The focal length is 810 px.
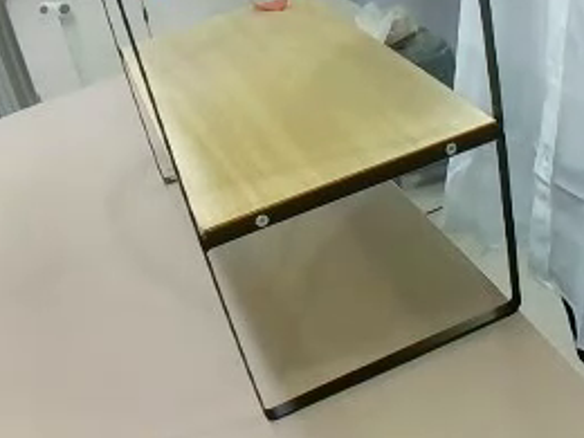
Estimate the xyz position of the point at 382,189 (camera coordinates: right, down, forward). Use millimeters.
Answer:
(87, -28, 780)

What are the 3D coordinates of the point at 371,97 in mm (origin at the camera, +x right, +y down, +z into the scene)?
(57, -88, 578)

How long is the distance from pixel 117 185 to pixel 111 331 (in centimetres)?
26.3

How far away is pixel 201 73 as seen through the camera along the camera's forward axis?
69.6cm

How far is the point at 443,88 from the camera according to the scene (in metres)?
0.560

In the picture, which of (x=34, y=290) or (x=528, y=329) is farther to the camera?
(x=34, y=290)

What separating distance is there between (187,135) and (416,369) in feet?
0.780

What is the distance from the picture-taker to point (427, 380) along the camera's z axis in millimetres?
555

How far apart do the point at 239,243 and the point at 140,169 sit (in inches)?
9.11

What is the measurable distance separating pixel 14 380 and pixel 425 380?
35.0 cm

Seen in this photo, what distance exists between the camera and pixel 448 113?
0.529m

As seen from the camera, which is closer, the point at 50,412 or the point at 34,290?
the point at 50,412

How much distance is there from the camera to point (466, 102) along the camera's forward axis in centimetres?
53.5

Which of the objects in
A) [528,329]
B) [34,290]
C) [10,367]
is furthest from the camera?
[34,290]

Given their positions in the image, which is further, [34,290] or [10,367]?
[34,290]

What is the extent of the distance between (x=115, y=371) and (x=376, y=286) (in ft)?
0.737

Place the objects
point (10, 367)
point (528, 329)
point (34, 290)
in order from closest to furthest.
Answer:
point (528, 329) < point (10, 367) < point (34, 290)

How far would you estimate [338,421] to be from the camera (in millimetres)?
542

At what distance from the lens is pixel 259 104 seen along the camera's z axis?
2.004 feet

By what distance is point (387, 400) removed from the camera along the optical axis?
54.8 centimetres

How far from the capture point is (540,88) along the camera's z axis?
75.8 cm

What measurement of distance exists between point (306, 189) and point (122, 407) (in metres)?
0.244

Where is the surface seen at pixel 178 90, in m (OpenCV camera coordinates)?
(-0.097, -0.107, 0.675)
